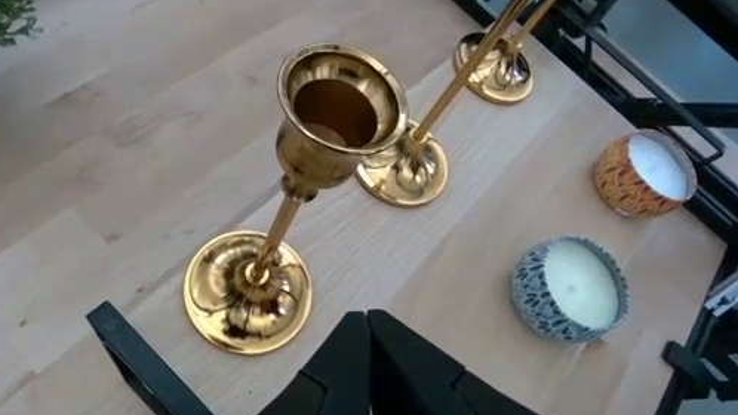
the patterned candle jar seen at x=571, y=288 broader than 10 centimetres
True or false? False.
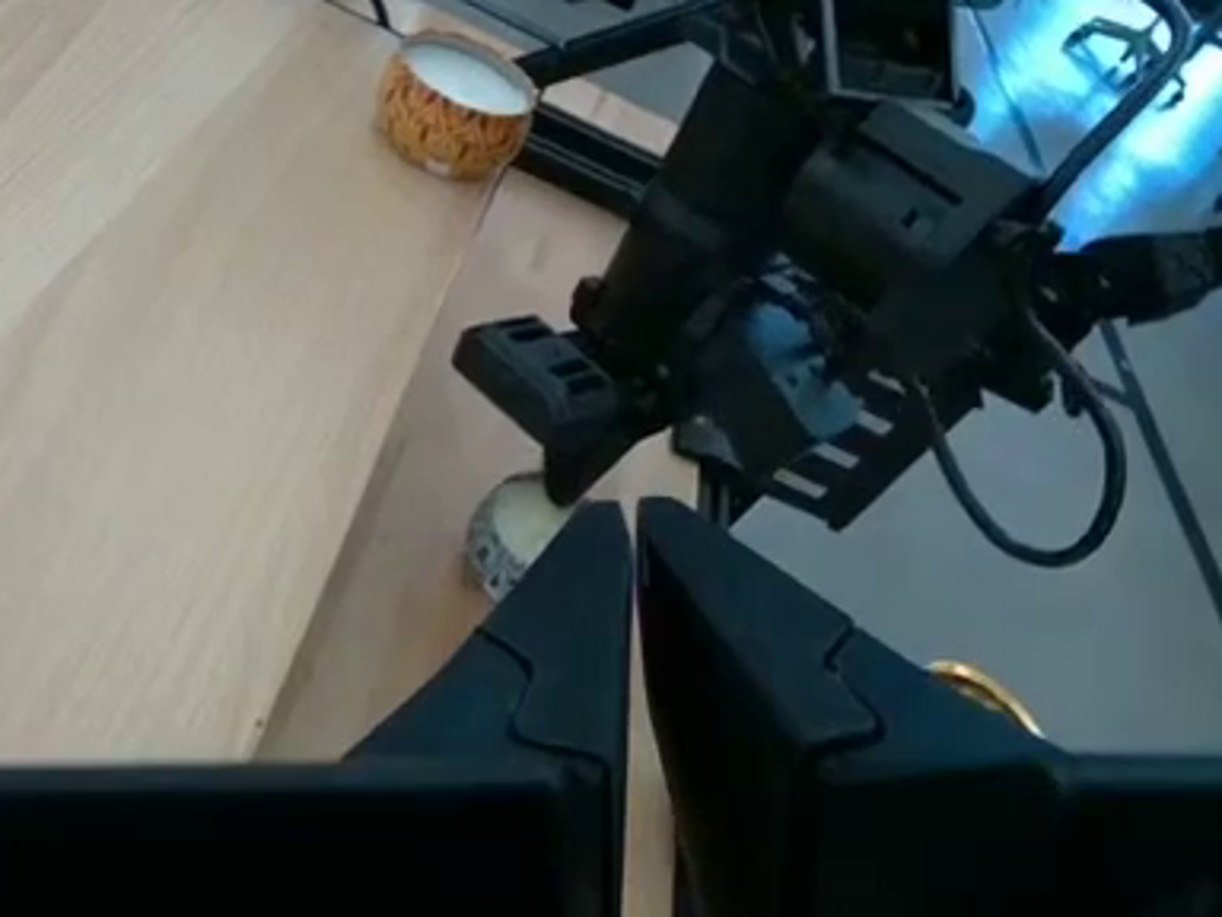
the small orange-patterned bowl seen at x=459, y=100 broader than 2.6 centimetres
True or false? True.
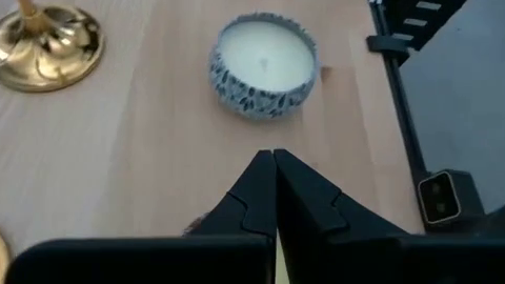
the candle seen at x=263, y=62 broader than 8 centimetres
True or false? False.
